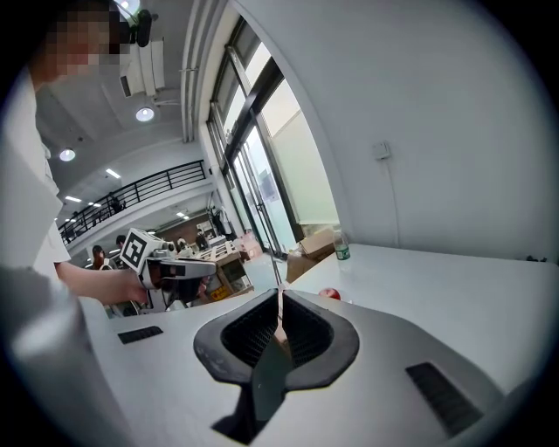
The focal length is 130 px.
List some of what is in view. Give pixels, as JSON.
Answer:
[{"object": "apple", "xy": [330, 294]}]

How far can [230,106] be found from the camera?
2.139 m

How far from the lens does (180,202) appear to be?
368.4cm

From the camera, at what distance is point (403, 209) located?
0.528 m

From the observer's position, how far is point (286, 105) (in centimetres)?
120.2

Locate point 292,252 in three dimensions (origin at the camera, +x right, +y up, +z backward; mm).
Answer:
(94, -235, -1088)

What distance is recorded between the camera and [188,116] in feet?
9.522

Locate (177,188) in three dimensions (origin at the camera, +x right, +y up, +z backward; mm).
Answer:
(-3392, 1206, -3621)

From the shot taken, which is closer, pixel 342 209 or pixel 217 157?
pixel 342 209

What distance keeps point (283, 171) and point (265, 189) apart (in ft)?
1.895

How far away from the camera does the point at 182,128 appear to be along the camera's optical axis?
3458 millimetres

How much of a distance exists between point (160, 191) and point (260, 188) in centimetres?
379.6

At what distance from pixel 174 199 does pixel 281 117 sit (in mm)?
4162

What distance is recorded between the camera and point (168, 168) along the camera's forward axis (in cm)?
345.4

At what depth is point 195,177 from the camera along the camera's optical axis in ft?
12.944

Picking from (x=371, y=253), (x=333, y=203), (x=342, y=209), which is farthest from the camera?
(x=333, y=203)

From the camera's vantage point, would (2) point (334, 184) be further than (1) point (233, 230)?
No

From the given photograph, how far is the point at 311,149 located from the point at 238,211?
2.959 metres
